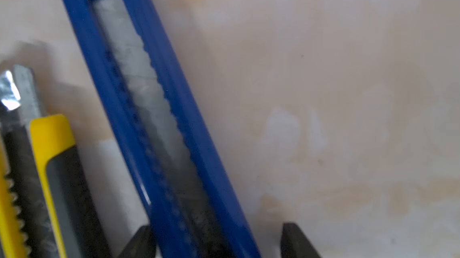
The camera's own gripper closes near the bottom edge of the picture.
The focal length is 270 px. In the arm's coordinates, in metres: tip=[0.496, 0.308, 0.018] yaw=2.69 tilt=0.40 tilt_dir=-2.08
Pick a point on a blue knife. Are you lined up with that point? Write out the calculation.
Blue knife: pixel (149, 93)
Spot straight below the gripper: (220, 244)
Error right in the picture ≈ -0.024 m
Error up in the picture ≈ 0.050 m
Picture right, in the arm's axes = (cos(yaw), sin(yaw)) = (cos(2.69), sin(2.69)) = (-0.900, 0.436)
Picture up, in the arm's axes = (-sin(yaw), cos(yaw)) = (-0.436, -0.900)
Move = error right · picture right + error up · picture up = -0.024 · (-0.900, 0.436) + 0.050 · (-0.436, -0.900) = (0.000, -0.055) m
New position = tip + move = (0.496, 0.308) + (0.000, -0.055) = (0.496, 0.253) m
Length of the move = √(0.000² + (-0.055)²) = 0.055 m
Lined up (within 0.02 m)? 0.055 ≥ 0.02, so no
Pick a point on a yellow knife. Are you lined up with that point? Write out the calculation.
Yellow knife: pixel (25, 194)
Spot straight below the gripper: (220, 244)
Error right in the picture ≈ -0.061 m
Error up in the picture ≈ 0.022 m
Picture right, in the arm's axes = (cos(yaw), sin(yaw)) = (cos(2.69), sin(2.69)) = (-0.900, 0.436)
Picture up, in the arm's axes = (-sin(yaw), cos(yaw)) = (-0.436, -0.900)
Move = error right · picture right + error up · picture up = -0.061 · (-0.900, 0.436) + 0.022 · (-0.436, -0.900) = (0.045, -0.046) m
New position = tip + move = (0.496, 0.308) + (0.045, -0.046) = (0.541, 0.262) m
Length of the move = √(0.045² + (-0.046)²) = 0.064 m
Lined up (within 0.02 m)? 0.064 ≥ 0.02, so no
